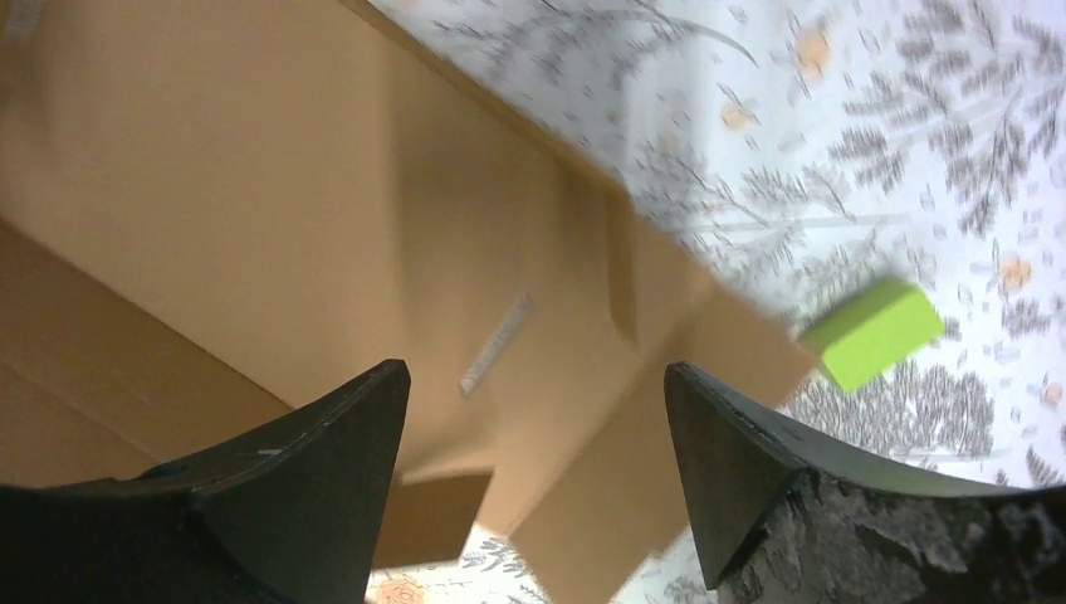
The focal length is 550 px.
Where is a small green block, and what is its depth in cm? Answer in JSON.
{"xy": [886, 324], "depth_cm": 23.5}
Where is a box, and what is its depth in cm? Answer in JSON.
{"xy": [260, 164], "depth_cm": 25.1}
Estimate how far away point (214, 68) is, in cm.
24.4
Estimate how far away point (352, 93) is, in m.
0.24
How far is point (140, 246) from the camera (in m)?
0.26
